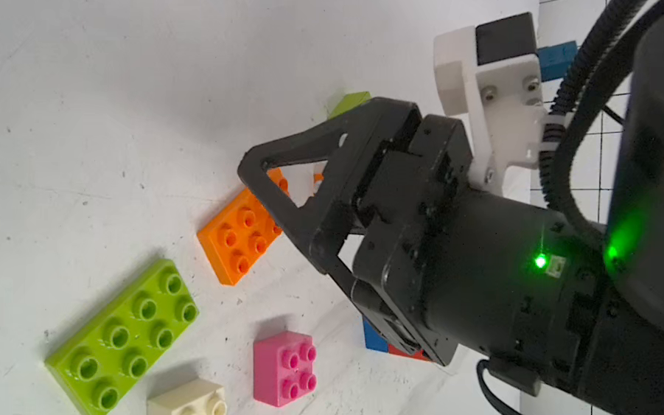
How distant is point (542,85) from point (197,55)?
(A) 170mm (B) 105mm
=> (A) 170mm
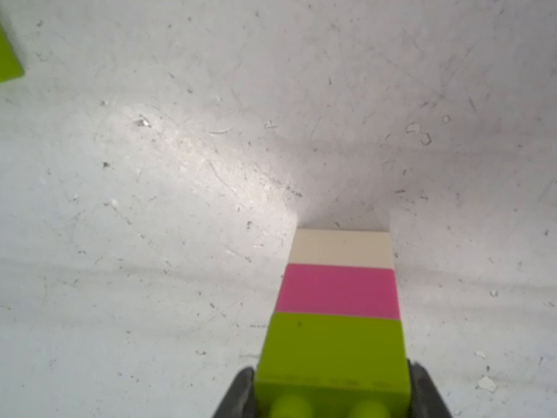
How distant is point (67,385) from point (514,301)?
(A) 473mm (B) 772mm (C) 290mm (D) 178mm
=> (D) 178mm
